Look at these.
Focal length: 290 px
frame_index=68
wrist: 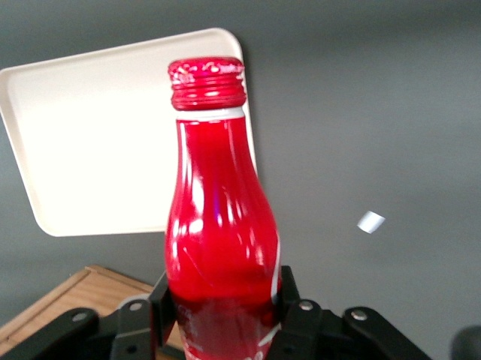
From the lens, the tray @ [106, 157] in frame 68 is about 16.7 inches away.
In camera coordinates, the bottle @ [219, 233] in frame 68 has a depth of 4.2 inches.
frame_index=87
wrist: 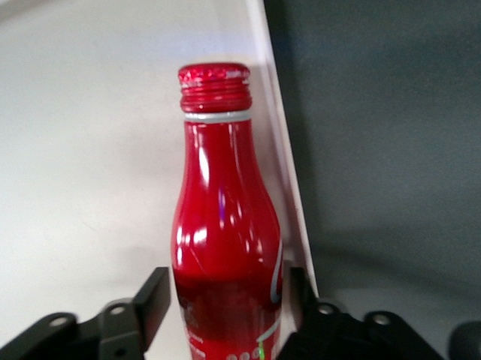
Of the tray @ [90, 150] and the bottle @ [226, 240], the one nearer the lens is the bottle.
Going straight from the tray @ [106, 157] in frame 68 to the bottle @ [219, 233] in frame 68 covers 14.8 inches.
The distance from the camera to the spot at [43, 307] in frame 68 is 15.3 inches.
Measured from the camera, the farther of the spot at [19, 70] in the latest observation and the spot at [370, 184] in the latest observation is the spot at [19, 70] in the latest observation.
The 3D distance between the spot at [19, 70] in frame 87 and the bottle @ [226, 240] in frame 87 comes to 6.5 inches.
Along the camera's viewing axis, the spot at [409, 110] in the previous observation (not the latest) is 13.7 inches out.
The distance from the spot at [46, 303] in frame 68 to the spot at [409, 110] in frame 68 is 21.2 inches.
